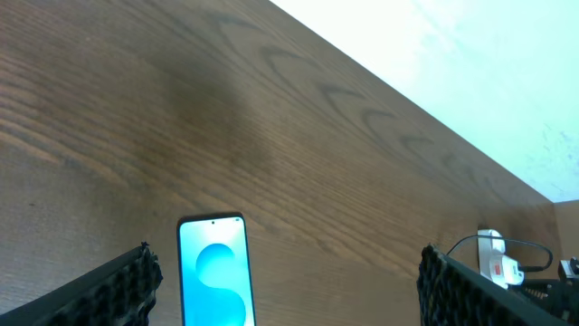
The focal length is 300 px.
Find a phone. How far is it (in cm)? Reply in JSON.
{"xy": [212, 234], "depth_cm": 32.0}
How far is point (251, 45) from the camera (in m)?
0.425
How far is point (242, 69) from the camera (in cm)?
40.7
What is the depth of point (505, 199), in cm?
73.1
